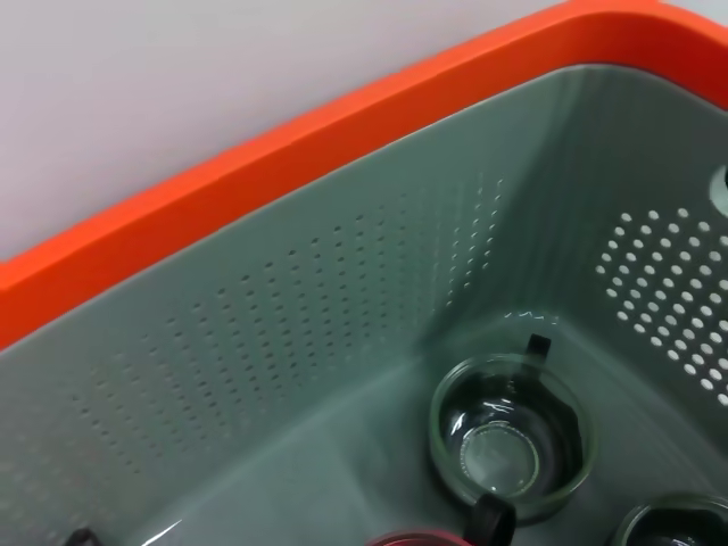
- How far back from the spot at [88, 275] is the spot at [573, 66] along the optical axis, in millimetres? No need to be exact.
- The range offset of the spot at [573, 66] beyond the spot at [88, 275] is 65 millimeters.
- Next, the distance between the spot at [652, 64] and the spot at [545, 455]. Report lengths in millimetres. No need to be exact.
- Going straight from the spot at [652, 64] to the spot at [545, 455] covers 189 millimeters.
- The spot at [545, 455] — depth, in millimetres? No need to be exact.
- The range from the camera to the spot at [545, 455] is 346 millimeters.
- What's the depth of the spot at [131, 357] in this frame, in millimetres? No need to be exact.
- Seen from the camera, the spot at [131, 357] lies at a depth of 246 millimeters.
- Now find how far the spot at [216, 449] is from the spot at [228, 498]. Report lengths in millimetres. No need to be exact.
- Measured in 3D, the distance from the spot at [228, 498] to the spot at [216, 449] is 32 millimeters.
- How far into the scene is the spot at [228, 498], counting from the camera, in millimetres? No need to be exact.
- From the lens, the spot at [228, 498] is about 346 millimeters away.
